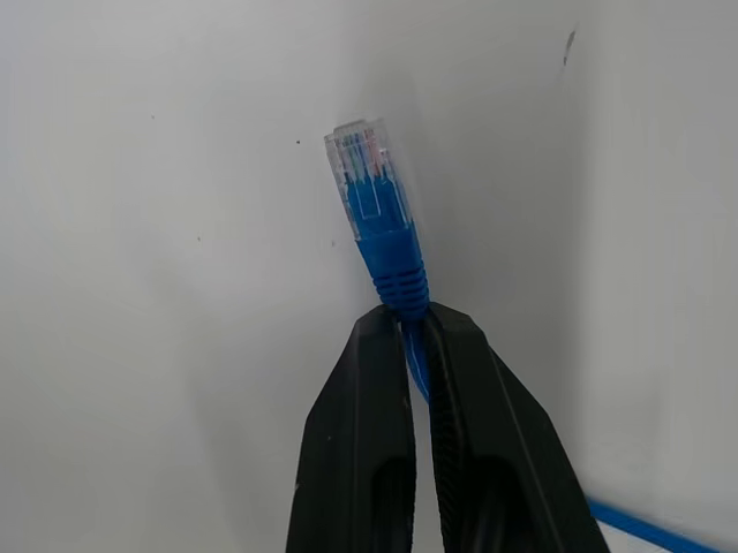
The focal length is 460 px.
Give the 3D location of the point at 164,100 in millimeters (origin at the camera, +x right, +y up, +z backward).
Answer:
(-38, 35, -87)

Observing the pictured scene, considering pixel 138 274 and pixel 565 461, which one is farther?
pixel 138 274

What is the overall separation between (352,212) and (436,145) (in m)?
0.023

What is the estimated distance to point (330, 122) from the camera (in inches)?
3.44

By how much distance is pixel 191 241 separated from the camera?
9.6 centimetres

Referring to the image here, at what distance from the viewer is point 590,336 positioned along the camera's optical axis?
0.334 feet

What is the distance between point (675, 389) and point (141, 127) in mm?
131

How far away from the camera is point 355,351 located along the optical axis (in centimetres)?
7.4

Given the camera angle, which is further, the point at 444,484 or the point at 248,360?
the point at 248,360

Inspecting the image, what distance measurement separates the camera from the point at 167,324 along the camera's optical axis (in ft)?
0.339

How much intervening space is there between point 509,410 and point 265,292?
5.7cm

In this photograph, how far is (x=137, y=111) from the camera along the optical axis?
0.088m

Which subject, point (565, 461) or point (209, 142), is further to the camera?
point (209, 142)

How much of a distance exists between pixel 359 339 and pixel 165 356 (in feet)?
0.181

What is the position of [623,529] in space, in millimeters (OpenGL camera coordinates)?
(65, -63, -112)

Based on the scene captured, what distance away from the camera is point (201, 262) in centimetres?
9.8

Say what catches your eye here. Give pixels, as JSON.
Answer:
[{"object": "blue cable", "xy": [385, 248]}]

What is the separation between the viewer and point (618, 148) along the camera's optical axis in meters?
0.088
